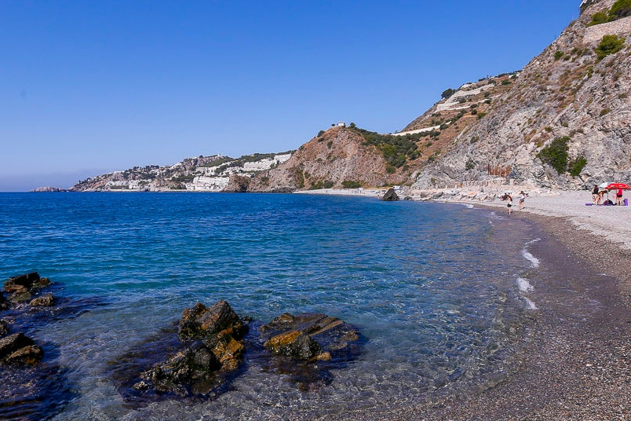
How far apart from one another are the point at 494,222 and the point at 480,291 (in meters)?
28.2

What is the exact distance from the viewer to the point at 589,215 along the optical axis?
3817 centimetres

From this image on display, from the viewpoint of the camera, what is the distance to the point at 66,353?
1176cm

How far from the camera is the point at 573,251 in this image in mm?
24636

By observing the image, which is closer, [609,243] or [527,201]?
[609,243]

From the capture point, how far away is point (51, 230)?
145 ft

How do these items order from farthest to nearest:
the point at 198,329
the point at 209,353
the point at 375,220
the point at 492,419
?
1. the point at 375,220
2. the point at 198,329
3. the point at 209,353
4. the point at 492,419

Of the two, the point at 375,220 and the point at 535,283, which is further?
the point at 375,220

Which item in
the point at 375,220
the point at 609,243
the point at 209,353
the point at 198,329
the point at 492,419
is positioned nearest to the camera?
the point at 492,419

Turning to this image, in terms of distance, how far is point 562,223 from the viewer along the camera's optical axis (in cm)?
3754

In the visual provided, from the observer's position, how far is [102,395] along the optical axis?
929cm

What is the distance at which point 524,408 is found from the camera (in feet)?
26.9

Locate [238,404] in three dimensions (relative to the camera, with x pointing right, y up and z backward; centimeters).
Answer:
(-174, -437, -895)

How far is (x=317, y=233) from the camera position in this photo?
41.1m

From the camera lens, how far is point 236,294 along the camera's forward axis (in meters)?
18.0

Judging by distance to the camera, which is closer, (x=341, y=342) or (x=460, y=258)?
(x=341, y=342)

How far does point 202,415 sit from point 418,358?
5929mm

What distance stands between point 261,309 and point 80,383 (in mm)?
7258

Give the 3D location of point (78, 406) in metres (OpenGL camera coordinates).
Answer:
(-5.35, -4.43, -8.83)

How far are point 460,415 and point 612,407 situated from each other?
270cm

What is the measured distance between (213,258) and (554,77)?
82.4m

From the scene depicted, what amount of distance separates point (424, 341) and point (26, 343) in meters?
12.0

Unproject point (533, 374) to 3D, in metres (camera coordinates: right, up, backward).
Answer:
(5.07, -3.85, -9.74)
